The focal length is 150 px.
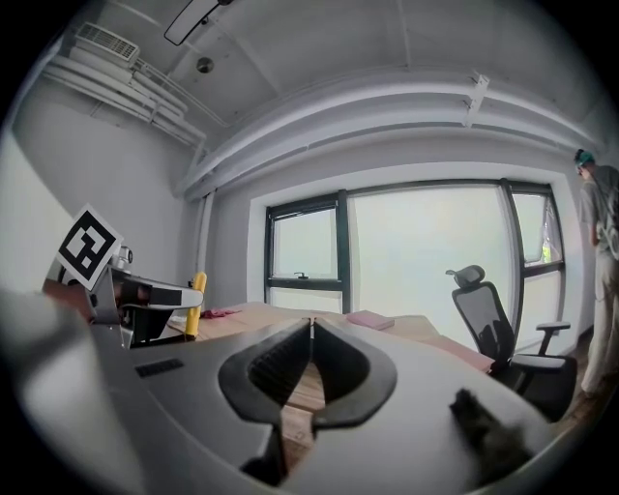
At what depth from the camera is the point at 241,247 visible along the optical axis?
1.46 m

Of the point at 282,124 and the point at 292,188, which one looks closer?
the point at 282,124

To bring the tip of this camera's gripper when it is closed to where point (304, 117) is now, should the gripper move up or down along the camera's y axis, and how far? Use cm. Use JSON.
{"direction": "up", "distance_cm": 99.7}

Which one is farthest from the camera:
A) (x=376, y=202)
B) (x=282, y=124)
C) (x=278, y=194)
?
(x=278, y=194)

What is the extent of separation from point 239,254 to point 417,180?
1.90m

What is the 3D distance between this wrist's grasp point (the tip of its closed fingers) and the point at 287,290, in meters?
1.54

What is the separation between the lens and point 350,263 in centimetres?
126.3

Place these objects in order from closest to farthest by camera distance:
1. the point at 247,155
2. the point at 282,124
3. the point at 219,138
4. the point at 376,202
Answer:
the point at 282,124
the point at 247,155
the point at 376,202
the point at 219,138

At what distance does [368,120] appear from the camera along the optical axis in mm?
758

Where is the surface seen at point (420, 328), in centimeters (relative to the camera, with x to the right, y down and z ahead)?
(53.4, 40.4, 57.5)

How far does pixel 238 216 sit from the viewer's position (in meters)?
1.56

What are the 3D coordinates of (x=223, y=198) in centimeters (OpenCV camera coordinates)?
(-120.4, -65.8, 175.1)

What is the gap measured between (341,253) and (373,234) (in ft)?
1.14

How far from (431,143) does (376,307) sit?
1455 mm

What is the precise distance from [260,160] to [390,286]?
1.58m

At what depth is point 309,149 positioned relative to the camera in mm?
1066

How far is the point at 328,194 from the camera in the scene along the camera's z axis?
1434mm

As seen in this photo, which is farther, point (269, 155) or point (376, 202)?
point (376, 202)

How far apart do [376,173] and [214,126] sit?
96.78 inches

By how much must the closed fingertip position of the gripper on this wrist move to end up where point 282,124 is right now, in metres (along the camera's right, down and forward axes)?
(-0.197, -0.894, 0.709)

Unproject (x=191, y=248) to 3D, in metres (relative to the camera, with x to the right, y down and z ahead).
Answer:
(-1.653, 0.025, 1.669)

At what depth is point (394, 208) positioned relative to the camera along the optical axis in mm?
1222

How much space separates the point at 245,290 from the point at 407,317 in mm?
1412

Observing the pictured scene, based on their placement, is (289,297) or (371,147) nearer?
(371,147)

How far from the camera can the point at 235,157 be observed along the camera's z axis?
115.4cm

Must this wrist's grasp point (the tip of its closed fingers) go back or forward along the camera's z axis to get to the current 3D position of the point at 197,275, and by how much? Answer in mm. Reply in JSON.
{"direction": "forward", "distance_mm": 78}

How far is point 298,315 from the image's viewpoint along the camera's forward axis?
3.068 feet
